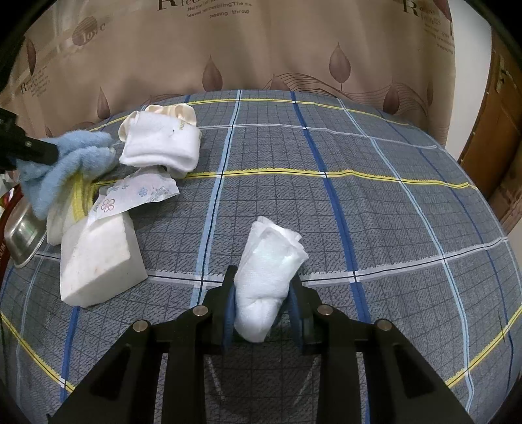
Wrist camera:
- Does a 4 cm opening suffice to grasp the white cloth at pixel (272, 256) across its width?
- yes
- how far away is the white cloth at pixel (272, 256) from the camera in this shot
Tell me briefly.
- Maybe 9.4 cm.
